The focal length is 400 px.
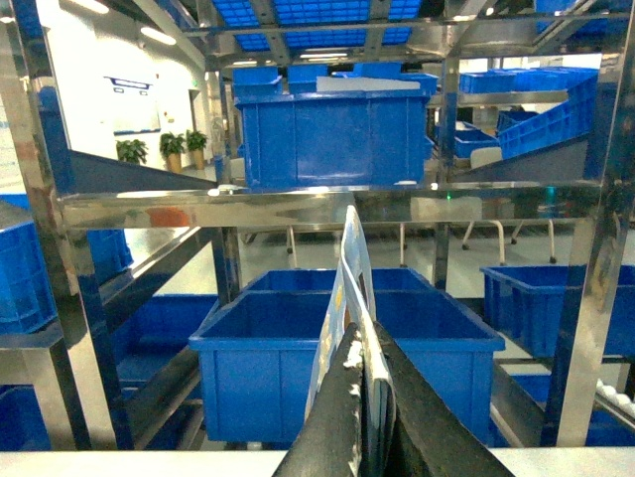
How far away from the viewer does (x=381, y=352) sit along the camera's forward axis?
0.270 feet

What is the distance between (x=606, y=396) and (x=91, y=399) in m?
0.903

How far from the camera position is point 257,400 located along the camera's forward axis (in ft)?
2.023

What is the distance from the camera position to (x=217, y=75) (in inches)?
42.97

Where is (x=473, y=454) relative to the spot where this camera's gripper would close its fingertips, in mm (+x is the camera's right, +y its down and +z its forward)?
(14, 9, -39)

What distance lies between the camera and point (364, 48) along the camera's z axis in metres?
1.003

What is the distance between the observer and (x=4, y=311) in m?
0.583

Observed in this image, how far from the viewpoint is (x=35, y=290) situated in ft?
1.991

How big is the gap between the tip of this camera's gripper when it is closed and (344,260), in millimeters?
39

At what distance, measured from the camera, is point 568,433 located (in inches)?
20.90

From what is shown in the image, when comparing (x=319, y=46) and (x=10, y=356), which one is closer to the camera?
(x=10, y=356)

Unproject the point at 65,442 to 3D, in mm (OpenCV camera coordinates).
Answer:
(-380, 285, 578)

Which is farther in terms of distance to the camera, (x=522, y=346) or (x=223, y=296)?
(x=223, y=296)

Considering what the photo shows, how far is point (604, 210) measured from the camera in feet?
1.439

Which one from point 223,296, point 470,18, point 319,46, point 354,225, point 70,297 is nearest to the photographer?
point 354,225

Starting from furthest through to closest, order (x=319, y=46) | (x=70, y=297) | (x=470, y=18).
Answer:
1. (x=319, y=46)
2. (x=470, y=18)
3. (x=70, y=297)

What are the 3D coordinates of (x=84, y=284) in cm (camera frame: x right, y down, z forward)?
(-31.2, 4.8, 51.3)

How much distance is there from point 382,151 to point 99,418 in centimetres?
61.9

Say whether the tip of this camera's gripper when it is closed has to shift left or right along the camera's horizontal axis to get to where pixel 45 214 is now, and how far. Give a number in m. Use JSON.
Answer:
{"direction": "left", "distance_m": 0.348}

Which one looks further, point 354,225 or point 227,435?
point 227,435

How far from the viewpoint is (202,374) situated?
2.029ft

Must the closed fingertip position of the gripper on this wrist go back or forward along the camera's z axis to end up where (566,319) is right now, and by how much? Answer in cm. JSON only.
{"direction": "forward", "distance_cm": 40.8}

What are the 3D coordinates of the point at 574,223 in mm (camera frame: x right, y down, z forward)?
(297, -29, 475)

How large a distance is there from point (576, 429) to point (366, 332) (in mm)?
591

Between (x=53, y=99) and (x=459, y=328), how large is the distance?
71.2cm

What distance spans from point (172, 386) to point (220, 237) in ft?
1.704

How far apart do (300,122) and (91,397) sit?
550 mm
